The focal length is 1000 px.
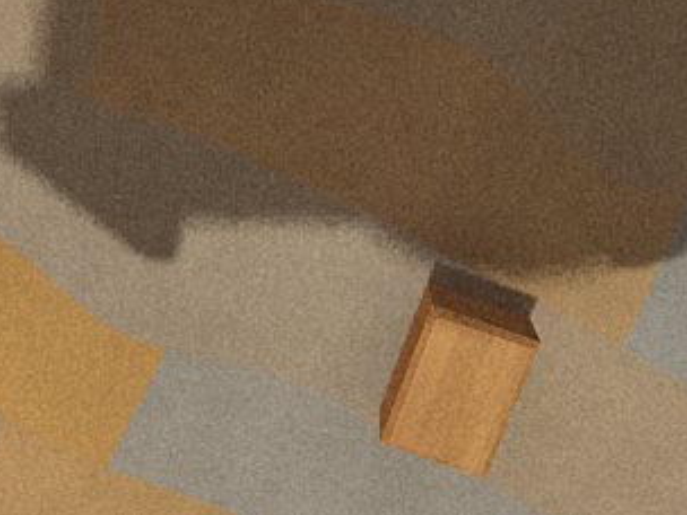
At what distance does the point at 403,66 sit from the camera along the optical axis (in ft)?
0.64

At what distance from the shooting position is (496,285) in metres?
0.21

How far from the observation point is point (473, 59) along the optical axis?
19.5cm

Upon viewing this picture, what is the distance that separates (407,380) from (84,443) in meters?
0.07

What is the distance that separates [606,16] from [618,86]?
14 millimetres

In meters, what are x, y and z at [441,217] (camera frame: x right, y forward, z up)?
(0.020, 0.203, 0.008)

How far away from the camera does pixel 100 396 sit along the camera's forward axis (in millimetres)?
215

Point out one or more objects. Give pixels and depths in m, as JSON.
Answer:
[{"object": "block", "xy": [457, 380], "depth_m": 0.191}]

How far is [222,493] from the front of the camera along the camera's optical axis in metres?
0.22

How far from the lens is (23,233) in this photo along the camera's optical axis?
20.7 cm

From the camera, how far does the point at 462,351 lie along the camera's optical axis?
19.0 cm

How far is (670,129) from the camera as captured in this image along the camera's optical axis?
0.645 ft

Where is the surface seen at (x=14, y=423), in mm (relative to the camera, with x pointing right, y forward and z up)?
(-71, 217, -36)
